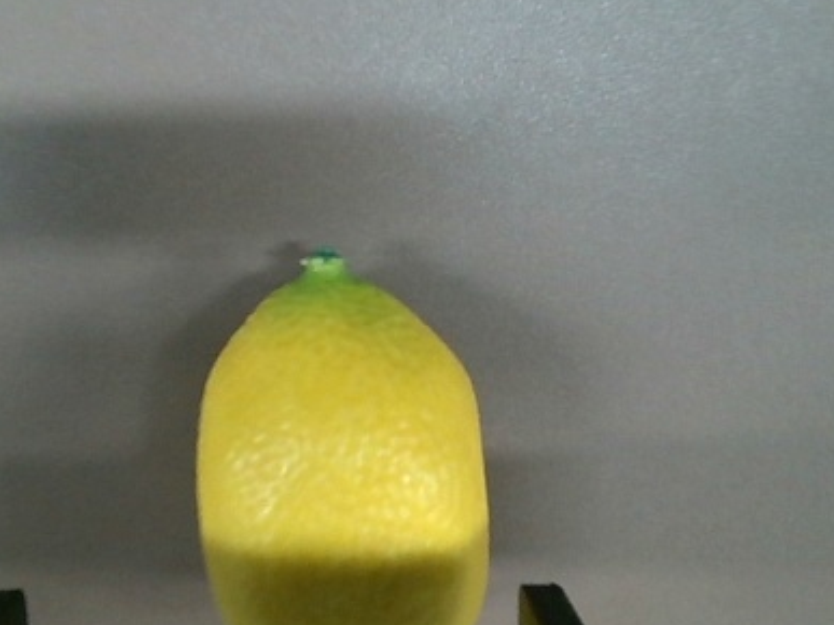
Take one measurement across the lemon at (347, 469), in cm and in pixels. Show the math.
True size ≈ 5.5 cm
Endpoints: (196, 480), (482, 461)
Size in the image = sqrt((482 - 196)^2 + (480 - 461)^2) = 287 px
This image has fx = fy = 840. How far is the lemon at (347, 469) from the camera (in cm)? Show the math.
Depth = focal length * true size / size in the image = 840 * 5.5 / 287 = 16.1 cm
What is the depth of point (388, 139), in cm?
19.1
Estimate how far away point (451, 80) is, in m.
0.187
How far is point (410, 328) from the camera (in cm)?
16.7
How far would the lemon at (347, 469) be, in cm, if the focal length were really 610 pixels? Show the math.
Depth = focal length * true size / size in the image = 610 * 5.5 / 287 = 11.7 cm
